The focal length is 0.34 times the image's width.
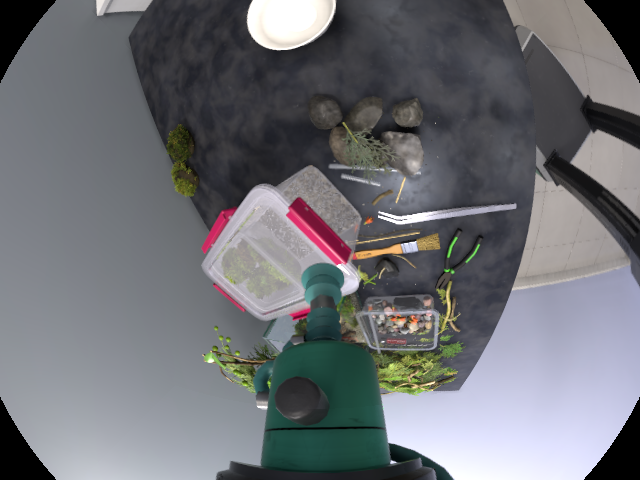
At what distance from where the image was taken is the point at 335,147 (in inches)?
11.50

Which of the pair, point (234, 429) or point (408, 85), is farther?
point (234, 429)

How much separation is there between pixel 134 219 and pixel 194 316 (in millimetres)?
301

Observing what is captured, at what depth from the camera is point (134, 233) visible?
37.0cm

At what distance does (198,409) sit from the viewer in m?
0.420

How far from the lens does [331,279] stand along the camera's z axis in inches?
4.40

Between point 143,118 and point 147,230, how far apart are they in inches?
11.94

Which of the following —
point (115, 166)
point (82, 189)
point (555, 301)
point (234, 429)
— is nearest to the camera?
point (82, 189)

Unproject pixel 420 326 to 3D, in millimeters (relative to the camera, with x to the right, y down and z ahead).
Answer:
(257, 221, 477)

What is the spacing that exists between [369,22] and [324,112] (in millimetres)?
157

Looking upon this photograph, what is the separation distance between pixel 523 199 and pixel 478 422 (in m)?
1.073

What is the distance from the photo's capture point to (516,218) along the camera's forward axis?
0.262 meters

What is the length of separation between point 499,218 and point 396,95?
0.861 ft

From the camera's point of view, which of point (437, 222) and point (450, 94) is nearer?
point (450, 94)

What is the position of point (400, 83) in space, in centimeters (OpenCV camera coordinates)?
(11.0, -21.3, 22.4)

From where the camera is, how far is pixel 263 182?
1.319 feet

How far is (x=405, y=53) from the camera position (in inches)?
7.63

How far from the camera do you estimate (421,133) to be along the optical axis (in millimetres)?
257

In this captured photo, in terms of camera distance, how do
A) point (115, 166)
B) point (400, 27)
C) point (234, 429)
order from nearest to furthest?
point (400, 27) < point (115, 166) < point (234, 429)

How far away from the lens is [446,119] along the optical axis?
9.08 inches

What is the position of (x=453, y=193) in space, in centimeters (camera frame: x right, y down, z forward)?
(21.2, -7.4, 29.0)

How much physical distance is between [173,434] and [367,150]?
812 mm

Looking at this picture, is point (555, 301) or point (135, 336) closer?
point (135, 336)
